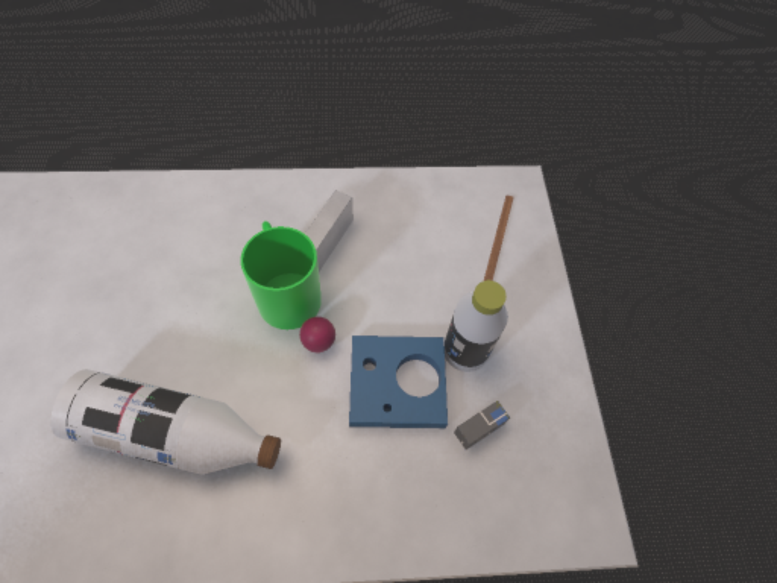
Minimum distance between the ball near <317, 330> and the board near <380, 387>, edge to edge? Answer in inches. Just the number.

0.7

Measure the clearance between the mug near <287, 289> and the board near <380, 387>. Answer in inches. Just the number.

2.1

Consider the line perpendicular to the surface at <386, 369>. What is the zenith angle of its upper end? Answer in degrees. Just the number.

0

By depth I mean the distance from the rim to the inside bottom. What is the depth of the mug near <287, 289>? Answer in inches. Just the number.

3.6

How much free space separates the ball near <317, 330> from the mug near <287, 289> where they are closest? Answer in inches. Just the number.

0.2

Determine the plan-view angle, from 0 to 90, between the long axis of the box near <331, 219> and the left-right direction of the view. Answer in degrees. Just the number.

63

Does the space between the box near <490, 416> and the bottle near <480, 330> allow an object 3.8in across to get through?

No

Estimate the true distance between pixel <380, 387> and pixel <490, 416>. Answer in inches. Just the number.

4.7

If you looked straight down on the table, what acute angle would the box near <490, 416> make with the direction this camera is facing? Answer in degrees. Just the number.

53

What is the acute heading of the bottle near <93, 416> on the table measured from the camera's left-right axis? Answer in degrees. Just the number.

13

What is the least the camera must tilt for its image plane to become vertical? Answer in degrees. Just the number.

61

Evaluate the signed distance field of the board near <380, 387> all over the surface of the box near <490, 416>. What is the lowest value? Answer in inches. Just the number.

0.4

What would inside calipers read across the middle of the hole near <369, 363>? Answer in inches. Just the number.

0.6

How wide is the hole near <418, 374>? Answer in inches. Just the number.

1.9

